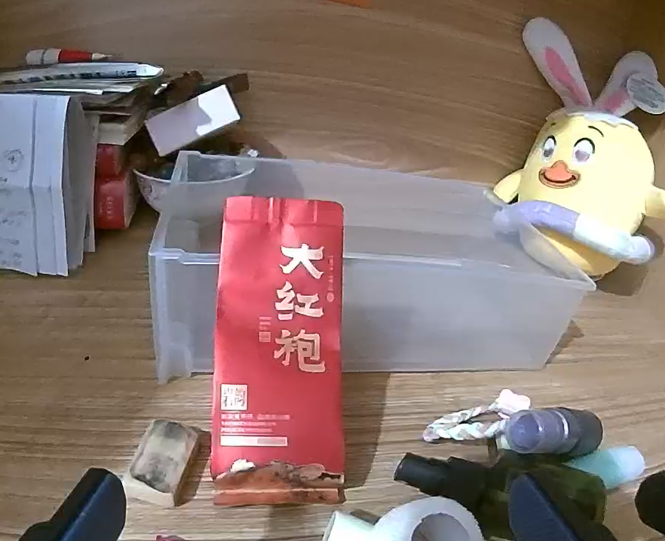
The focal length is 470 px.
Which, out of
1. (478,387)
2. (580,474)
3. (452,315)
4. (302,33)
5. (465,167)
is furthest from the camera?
(465,167)

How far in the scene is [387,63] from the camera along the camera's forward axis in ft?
1.420

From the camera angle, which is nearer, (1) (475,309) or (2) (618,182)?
(1) (475,309)

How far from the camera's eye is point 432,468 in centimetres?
17.7

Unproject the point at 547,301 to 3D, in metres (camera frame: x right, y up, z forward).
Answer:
(0.131, -0.015, 0.261)

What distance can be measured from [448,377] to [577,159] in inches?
10.59

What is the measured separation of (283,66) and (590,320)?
0.371 metres

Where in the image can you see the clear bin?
(468, 275)

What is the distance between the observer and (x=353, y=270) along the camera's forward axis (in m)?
0.220

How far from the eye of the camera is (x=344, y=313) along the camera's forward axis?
236mm

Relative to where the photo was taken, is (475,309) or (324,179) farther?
(324,179)

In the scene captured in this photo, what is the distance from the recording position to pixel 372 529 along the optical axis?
0.504 ft

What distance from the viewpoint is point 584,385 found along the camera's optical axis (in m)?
0.292

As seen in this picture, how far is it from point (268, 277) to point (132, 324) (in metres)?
0.122

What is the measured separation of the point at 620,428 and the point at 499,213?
0.195 meters

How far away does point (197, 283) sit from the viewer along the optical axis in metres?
0.204

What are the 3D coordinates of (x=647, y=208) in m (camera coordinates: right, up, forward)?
(0.301, 0.071, 0.370)

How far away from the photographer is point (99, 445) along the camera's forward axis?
18.6 centimetres
